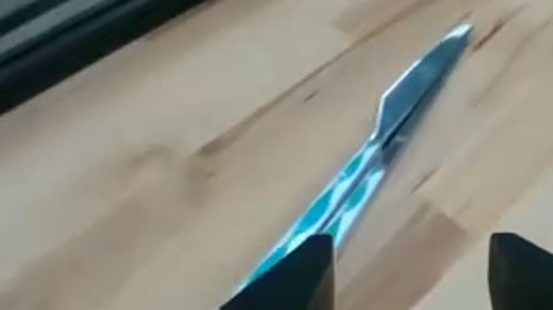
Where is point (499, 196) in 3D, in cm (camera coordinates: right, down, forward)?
(10.4, 1.9, 27.3)

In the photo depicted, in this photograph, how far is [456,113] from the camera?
0.308 metres

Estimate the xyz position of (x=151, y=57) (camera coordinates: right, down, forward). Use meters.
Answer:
(-0.070, -0.056, 0.361)

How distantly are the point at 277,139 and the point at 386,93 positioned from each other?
2.50 inches

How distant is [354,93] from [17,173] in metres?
0.173

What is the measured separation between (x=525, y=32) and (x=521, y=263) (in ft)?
0.951

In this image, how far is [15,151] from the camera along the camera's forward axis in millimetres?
326

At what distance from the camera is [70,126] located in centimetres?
33.3

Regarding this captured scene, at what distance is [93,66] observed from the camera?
0.361 metres

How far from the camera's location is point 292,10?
0.374m

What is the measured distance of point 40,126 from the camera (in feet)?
1.099

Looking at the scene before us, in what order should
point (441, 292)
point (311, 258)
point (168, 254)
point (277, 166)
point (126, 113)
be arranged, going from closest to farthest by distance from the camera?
point (311, 258) < point (441, 292) < point (168, 254) < point (277, 166) < point (126, 113)

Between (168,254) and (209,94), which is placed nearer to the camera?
(168,254)

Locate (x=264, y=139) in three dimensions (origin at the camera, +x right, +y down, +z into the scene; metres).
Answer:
(-0.005, -0.008, 0.312)

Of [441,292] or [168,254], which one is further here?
[168,254]

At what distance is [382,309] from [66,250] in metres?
0.142

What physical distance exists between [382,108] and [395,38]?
0.058m

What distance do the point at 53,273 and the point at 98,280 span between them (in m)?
0.021

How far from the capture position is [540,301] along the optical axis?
79 mm

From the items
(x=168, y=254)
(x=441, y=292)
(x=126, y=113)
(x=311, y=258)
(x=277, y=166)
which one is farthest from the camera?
(x=126, y=113)

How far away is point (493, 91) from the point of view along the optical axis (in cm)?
31.5

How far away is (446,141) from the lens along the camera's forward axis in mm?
297

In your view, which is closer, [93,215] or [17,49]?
[93,215]
